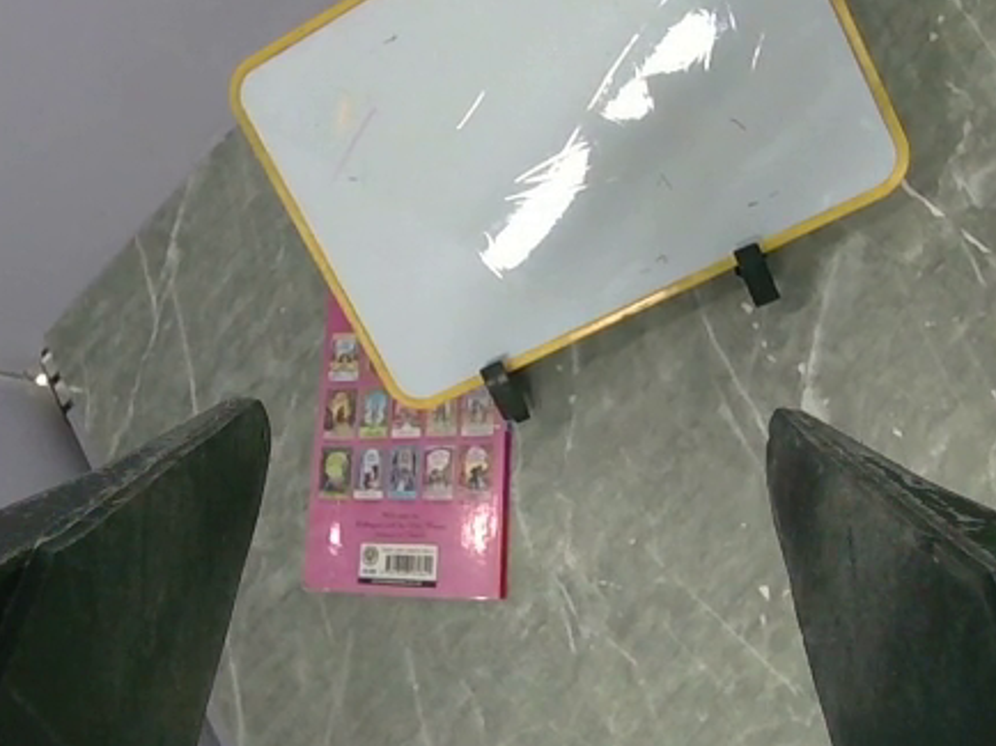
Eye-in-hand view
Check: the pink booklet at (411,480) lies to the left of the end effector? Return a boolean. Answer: true
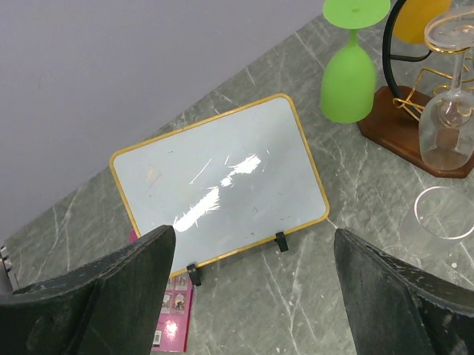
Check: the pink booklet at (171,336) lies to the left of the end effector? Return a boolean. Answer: true
